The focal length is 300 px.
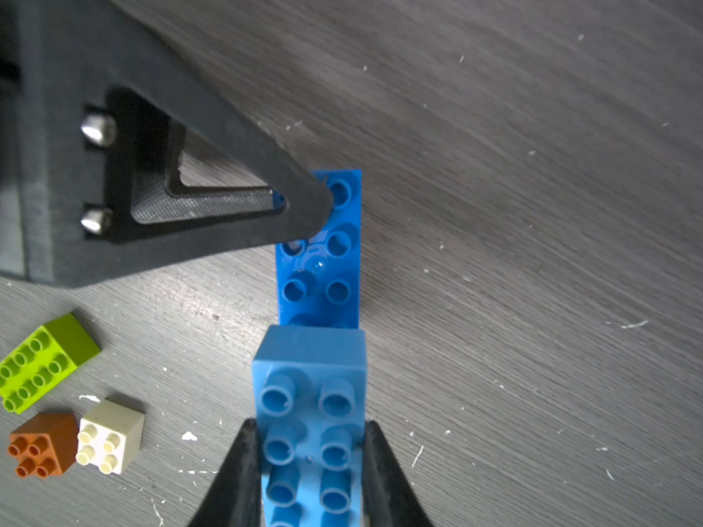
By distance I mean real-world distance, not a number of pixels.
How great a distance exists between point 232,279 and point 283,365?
0.110 metres

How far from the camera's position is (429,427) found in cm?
18.6

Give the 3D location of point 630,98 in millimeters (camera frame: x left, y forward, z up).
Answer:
(-125, 146, 69)

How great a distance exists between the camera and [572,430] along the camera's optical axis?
0.182m

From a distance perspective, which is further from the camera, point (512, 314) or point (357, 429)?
point (512, 314)

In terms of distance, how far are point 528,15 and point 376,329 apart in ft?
0.513

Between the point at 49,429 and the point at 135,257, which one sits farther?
the point at 49,429

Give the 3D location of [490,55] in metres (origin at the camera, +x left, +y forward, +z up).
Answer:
(-0.063, 0.144, 0.089)

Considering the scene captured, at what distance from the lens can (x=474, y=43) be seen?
143 millimetres

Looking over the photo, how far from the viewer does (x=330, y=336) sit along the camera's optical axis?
87 millimetres

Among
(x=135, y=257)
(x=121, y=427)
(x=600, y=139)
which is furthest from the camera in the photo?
(x=121, y=427)

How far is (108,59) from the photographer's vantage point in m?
0.057

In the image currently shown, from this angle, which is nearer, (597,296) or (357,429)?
(357,429)

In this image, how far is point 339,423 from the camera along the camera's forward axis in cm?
7.9

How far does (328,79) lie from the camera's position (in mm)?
148

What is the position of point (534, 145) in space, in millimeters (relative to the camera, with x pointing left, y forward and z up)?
(-87, 151, 52)

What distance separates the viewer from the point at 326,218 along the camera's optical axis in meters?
0.096

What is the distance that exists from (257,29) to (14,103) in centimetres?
11.9

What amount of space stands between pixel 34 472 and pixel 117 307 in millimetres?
126

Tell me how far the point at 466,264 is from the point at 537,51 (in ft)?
0.313

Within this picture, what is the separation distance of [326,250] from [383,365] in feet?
0.341

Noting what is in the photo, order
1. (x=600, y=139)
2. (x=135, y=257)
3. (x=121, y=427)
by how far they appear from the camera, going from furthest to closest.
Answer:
(x=121, y=427)
(x=600, y=139)
(x=135, y=257)

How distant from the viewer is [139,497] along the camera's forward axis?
211 millimetres
